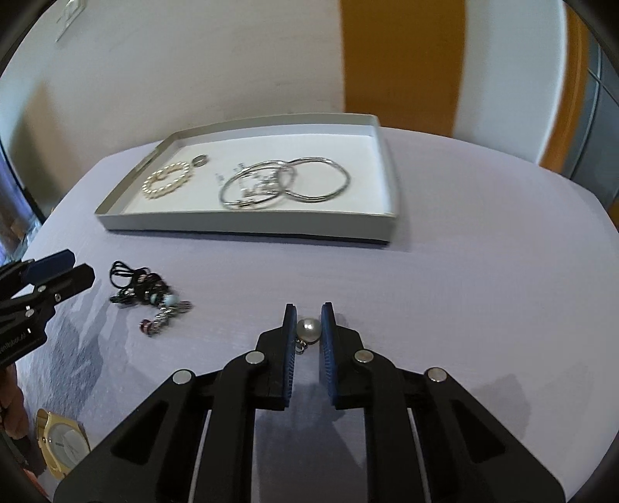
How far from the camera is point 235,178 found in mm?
228

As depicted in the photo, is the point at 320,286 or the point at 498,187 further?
the point at 498,187

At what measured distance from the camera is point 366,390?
6.4cm

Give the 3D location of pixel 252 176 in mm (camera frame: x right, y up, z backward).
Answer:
(-56, 76, -227)

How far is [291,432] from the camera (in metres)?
0.092

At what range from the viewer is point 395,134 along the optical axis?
27.7 centimetres

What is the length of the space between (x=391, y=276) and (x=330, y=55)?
298mm

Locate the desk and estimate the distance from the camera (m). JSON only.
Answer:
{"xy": [464, 294], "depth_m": 0.130}

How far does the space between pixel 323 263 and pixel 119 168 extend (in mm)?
436

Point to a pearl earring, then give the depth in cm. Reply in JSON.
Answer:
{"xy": [308, 330], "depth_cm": 12.3}

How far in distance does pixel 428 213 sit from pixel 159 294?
8.36 inches

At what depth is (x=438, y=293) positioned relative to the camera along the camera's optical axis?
133 mm

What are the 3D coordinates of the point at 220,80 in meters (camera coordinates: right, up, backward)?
(-0.138, 0.272, -0.288)

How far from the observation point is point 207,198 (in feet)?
0.694

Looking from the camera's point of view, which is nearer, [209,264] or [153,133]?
[209,264]

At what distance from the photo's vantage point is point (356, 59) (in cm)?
22.8

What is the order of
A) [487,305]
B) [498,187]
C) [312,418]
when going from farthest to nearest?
[498,187] > [487,305] > [312,418]

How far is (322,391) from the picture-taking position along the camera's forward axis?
10.5 centimetres

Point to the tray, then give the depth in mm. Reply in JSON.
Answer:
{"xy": [248, 225], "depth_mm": 163}

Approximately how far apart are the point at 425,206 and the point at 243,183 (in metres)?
0.168
